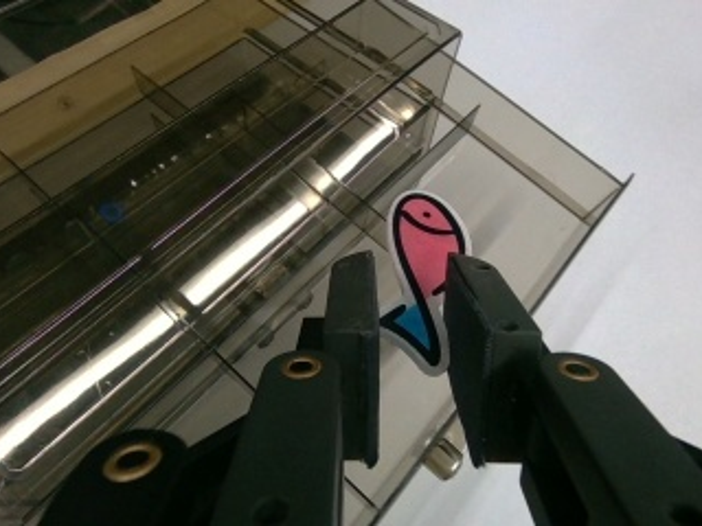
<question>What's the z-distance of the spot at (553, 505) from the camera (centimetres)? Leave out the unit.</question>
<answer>6.5</answer>
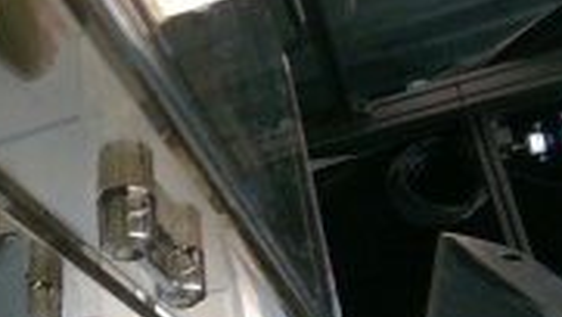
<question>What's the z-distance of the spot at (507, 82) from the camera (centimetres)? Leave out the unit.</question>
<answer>151.3</answer>
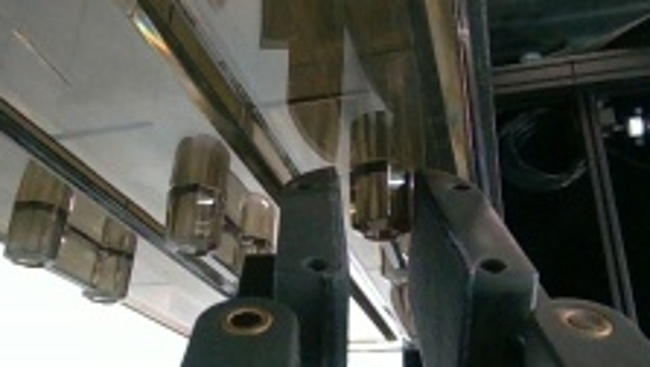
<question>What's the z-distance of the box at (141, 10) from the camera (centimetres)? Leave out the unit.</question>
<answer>6.3</answer>
